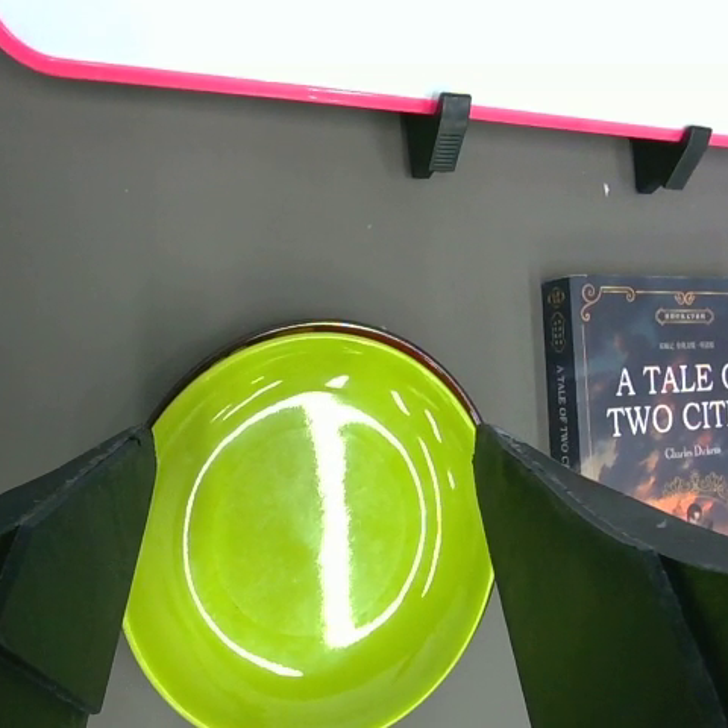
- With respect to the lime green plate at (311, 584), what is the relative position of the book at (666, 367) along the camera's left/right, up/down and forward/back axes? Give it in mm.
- Right 175mm, up 84mm, forward 60mm.
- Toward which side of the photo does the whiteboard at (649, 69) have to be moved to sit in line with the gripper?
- Left.
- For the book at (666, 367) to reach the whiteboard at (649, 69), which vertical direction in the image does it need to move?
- Up.
